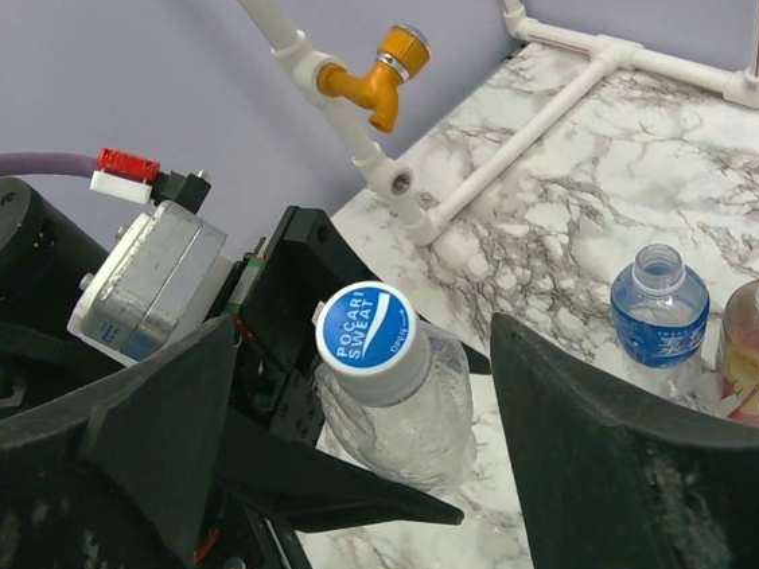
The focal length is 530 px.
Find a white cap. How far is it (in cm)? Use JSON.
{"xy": [372, 343], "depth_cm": 15.5}
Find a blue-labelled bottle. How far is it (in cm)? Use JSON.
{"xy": [660, 296], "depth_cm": 33.9}
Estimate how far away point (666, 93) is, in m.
0.660
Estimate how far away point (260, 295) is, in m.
0.219
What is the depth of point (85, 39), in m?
0.554
